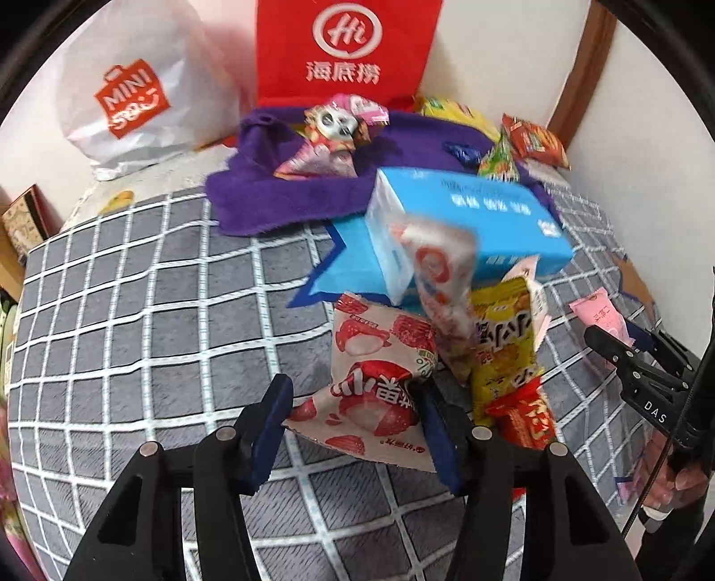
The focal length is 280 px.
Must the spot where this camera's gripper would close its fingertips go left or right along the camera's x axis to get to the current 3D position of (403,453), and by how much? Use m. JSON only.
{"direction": "right", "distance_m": 0.021}

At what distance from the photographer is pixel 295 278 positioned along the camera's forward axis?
18.3cm

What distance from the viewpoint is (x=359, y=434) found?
10.2 cm

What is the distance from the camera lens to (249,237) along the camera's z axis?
0.644ft

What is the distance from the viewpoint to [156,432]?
0.383 ft

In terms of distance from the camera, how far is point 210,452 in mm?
62

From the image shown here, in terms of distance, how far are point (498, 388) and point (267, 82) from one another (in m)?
0.407

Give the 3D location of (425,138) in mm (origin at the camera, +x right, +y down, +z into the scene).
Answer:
(102, -243, 324)

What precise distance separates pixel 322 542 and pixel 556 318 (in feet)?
0.812

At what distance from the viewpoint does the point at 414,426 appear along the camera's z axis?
3.90 inches

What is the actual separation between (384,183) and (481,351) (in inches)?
4.81

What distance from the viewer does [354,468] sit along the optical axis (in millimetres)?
125

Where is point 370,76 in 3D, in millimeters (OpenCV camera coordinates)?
(23, -310, 265)

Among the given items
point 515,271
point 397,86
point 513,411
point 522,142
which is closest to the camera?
point 513,411

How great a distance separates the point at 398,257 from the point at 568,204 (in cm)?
39.0

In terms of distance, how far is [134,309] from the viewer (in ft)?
0.502

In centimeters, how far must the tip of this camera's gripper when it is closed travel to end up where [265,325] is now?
6.8

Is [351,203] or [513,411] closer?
[513,411]

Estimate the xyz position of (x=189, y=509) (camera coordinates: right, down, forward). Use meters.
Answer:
(-0.088, 0.106, 0.098)

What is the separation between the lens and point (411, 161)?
0.285m

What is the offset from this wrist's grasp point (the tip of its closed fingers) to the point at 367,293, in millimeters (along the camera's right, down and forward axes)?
(10, -46, 52)

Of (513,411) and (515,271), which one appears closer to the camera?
(513,411)

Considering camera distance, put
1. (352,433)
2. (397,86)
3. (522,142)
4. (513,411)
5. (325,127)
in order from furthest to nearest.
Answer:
(522,142) > (397,86) > (325,127) > (513,411) > (352,433)

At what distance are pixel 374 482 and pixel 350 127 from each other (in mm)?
259

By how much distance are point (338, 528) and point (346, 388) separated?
0.081 meters

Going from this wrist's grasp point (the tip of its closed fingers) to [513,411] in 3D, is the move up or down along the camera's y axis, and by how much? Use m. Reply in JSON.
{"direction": "down", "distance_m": 0.023}

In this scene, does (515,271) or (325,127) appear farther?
(325,127)
